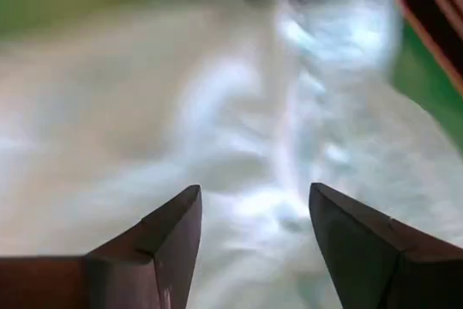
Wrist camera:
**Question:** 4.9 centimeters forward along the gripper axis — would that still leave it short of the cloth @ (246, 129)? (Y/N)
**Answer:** Y

